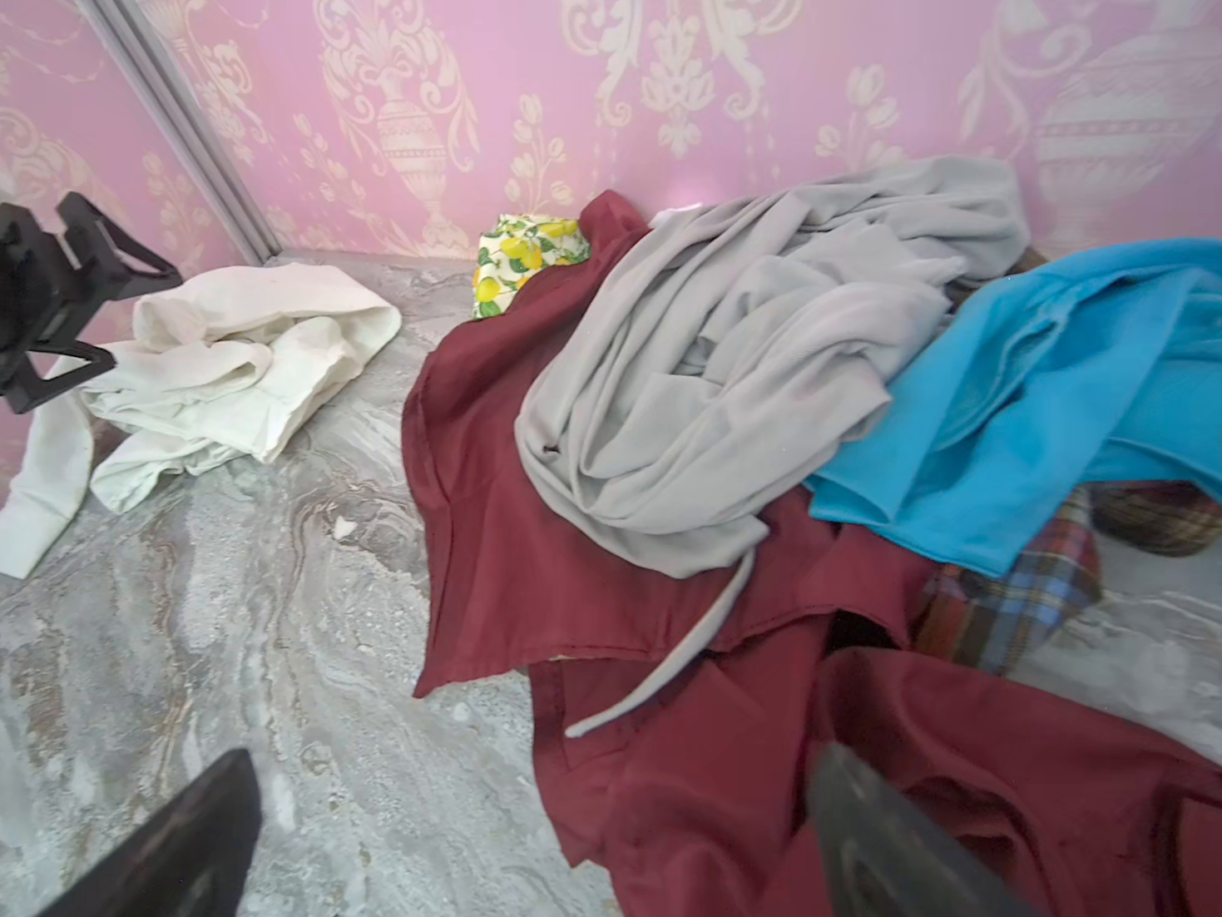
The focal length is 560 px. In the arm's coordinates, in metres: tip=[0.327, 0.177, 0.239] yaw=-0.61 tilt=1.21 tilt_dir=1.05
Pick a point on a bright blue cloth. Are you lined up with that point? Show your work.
Bright blue cloth: at (1137, 361)
Spot straight below the gripper: (633, 908)
Offset right in the image ≈ 0.241 m
Offset up in the image ≈ 0.159 m
Image right, in the arm's axes = (cos(yaw), sin(yaw)) = (cos(-0.61), sin(-0.61)) = (0.820, -0.573)
Image up, in the arm's axes = (-sin(yaw), cos(yaw)) = (0.573, 0.820)
Move = offset right × image right + offset up × image up = 0.241 × (0.820, -0.573) + 0.159 × (0.573, 0.820) = (0.289, -0.008) m
New position = tip + move = (0.327, 0.177) + (0.289, -0.008) = (0.616, 0.169) m
Length of the move = √(0.289² + (-0.008)²) = 0.289 m
Lined up (within 0.02 m)? 0.289 ≥ 0.02, so no
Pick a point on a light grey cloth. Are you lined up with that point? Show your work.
Light grey cloth: at (749, 330)
Spot straight below the gripper: (633, 908)
Offset right in the image ≈ 0.097 m
Offset up in the image ≈ 0.213 m
Image right, in the arm's axes = (cos(yaw), sin(yaw)) = (cos(-0.61), sin(-0.61)) = (0.820, -0.573)
Image up, in the arm's axes = (-sin(yaw), cos(yaw)) = (0.573, 0.820)
Move = offset right × image right + offset up × image up = 0.097 × (0.820, -0.573) + 0.213 × (0.573, 0.820) = (0.202, 0.119) m
New position = tip + move = (0.327, 0.177) + (0.202, 0.119) = (0.529, 0.296) m
Length of the move = √(0.202² + 0.119²) = 0.234 m
Lined up (within 0.02 m)? 0.234 ≥ 0.02, so no
